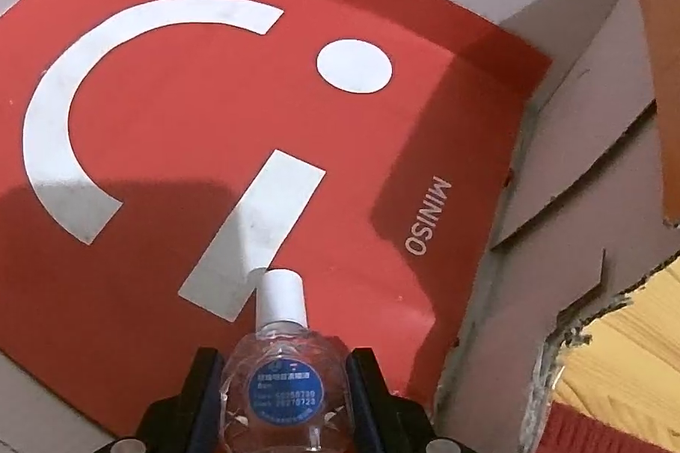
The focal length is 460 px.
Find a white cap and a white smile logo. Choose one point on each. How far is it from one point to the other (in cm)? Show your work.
White cap: pixel (278, 292), depth ≈ 12.7 cm
White smile logo: pixel (220, 282), depth ≈ 14.4 cm
Gap across the image ≈ 1.8 cm
Depth gap = 14.4 - 12.7 = 1.7 cm
Distance = √(gap across the image² + depth gap²) = √(1.8² + 1.7²) = 2.5 cm
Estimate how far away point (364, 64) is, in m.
0.19
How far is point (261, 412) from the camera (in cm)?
10.2
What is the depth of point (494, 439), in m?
0.09
